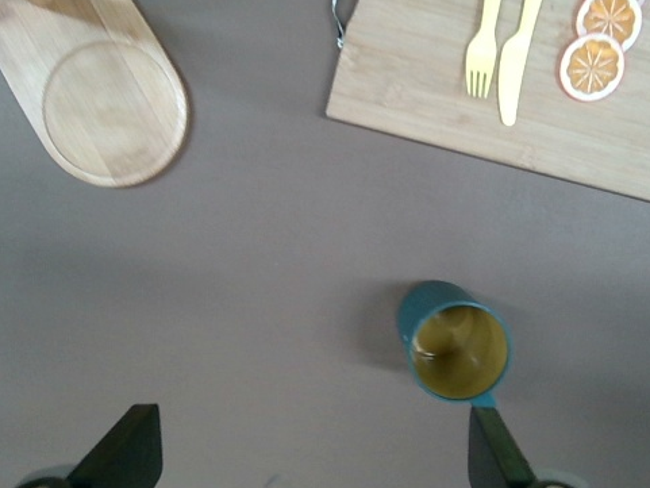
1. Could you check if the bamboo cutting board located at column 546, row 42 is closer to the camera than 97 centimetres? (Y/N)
Y
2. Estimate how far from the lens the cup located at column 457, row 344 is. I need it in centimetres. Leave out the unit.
50.0
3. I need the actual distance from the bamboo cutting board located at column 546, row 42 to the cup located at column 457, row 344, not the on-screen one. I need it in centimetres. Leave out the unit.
28.7
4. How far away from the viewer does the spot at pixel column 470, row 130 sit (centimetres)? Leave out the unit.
46.4
